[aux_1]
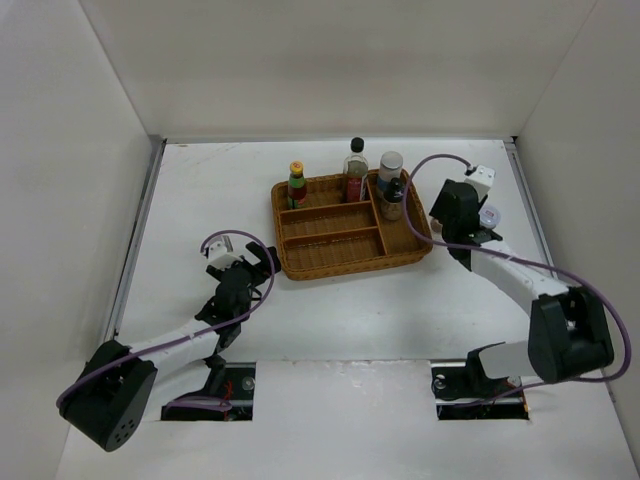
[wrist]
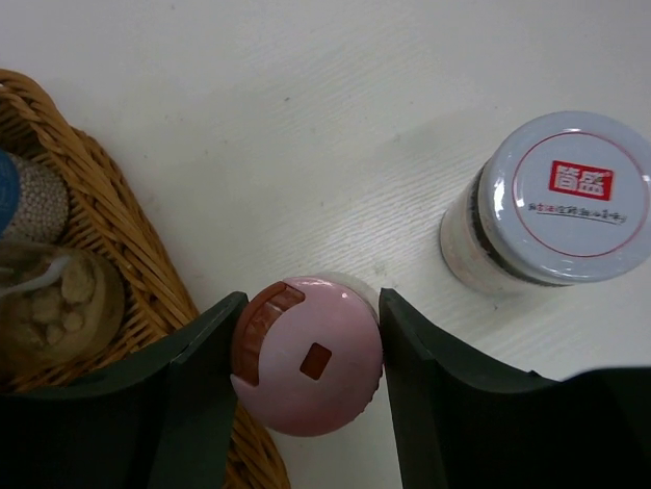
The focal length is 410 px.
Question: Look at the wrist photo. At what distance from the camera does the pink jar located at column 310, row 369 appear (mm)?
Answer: 114 millimetres

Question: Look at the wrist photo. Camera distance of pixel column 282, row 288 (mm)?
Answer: 122 millimetres

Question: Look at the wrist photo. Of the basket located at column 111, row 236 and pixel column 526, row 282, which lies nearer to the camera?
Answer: pixel column 526, row 282

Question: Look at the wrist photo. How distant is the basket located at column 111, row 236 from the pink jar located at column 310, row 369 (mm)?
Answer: 129 millimetres

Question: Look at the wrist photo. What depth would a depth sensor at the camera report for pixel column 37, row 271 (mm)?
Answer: 181 millimetres

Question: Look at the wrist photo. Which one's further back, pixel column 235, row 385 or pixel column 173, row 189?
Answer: pixel column 173, row 189

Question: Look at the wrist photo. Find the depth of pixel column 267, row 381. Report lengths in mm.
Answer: 115 millimetres

